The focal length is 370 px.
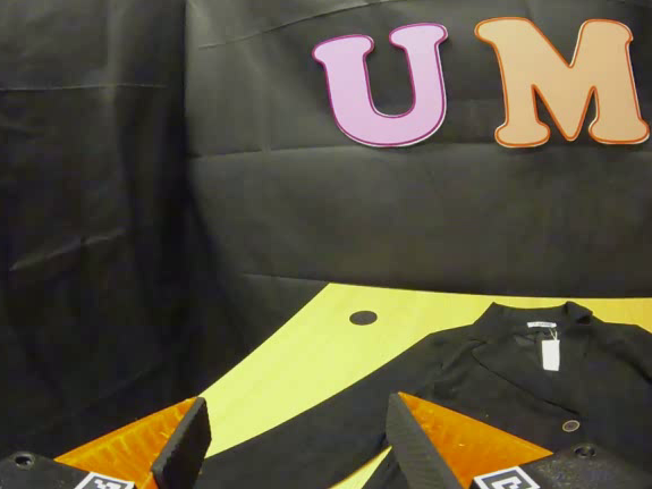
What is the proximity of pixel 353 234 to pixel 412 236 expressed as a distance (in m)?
0.14

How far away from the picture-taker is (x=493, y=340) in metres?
0.51

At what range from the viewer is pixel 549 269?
0.67m

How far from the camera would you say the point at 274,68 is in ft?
2.69

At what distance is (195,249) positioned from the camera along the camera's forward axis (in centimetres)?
99.1

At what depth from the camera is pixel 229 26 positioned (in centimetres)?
84.0

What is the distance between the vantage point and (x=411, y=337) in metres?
0.56

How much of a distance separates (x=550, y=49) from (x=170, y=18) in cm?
107.9

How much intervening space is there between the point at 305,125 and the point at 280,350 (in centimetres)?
58.8

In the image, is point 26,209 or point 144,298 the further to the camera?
point 144,298

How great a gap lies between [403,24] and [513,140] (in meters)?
0.37

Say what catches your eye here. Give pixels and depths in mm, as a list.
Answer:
- desk [363,318]: 640 mm

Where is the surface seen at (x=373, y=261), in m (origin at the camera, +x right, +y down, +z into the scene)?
(0.114, 0.047, 0.850)

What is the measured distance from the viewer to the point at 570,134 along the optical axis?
0.56 meters

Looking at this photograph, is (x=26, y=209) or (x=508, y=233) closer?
(x=26, y=209)

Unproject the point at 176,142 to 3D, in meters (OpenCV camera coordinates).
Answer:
(-0.427, -0.332, 0.928)

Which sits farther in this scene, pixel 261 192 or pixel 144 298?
pixel 261 192

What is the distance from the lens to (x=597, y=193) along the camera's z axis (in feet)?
1.90
